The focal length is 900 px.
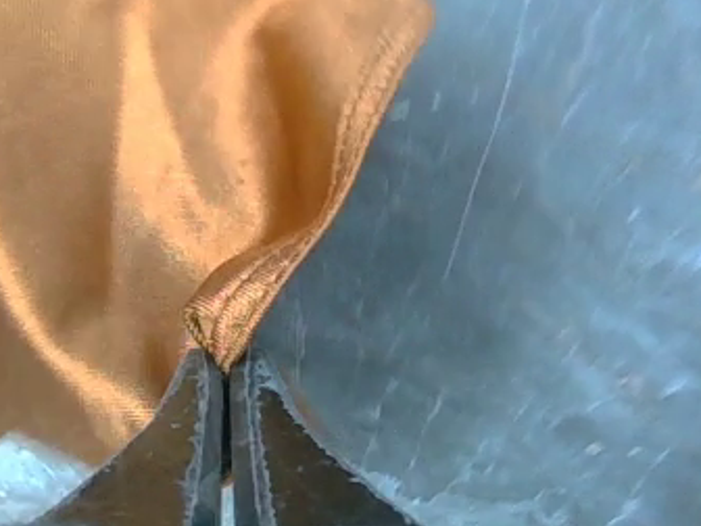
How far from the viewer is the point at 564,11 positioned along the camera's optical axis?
1.009 ft

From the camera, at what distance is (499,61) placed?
0.304m

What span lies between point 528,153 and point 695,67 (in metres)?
0.060

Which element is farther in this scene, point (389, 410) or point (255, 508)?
point (389, 410)

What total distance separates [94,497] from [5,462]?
21.6 centimetres

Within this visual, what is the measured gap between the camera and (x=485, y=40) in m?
0.305

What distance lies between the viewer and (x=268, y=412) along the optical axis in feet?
0.365

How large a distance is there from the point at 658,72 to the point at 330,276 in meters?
0.125

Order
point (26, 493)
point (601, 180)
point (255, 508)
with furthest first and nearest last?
point (601, 180)
point (26, 493)
point (255, 508)

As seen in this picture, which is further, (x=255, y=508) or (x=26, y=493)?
(x=26, y=493)

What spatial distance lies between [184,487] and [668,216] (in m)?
0.241

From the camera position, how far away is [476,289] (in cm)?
29.0

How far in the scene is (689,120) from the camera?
301mm

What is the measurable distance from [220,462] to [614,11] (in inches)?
9.97

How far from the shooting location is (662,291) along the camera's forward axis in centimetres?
29.1

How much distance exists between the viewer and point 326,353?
11.25 inches

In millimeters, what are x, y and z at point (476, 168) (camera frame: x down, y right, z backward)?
(-30, 39, -297)

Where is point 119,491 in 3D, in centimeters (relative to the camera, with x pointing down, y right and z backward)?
(2.2, -2.2, -8.5)

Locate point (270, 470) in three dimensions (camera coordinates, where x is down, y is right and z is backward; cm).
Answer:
(2.1, -0.8, -9.3)

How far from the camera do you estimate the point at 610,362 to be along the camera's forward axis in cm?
28.7

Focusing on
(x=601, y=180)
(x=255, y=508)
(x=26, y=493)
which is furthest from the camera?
(x=601, y=180)

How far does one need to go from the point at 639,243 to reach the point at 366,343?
9.1 centimetres
